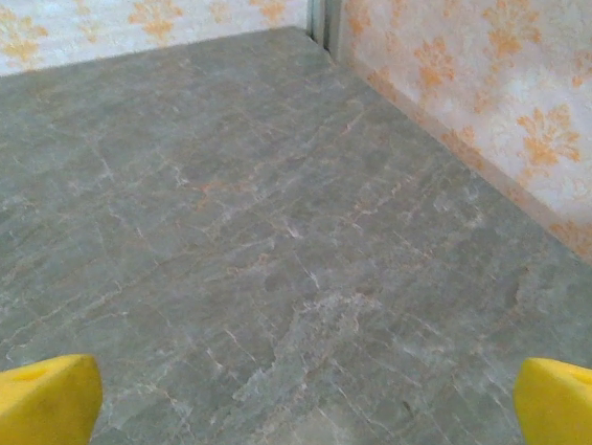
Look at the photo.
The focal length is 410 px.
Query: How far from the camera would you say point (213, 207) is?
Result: 30.4 centimeters.
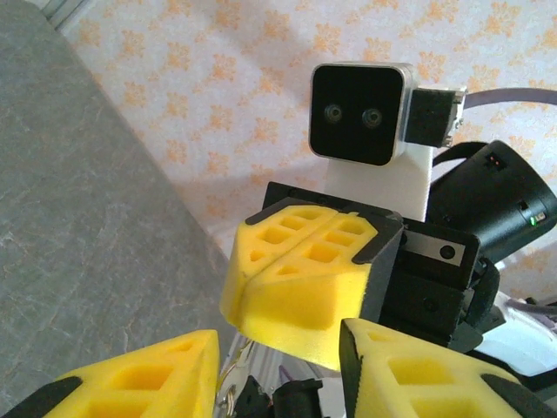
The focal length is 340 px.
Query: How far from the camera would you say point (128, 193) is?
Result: 57.7 centimeters.
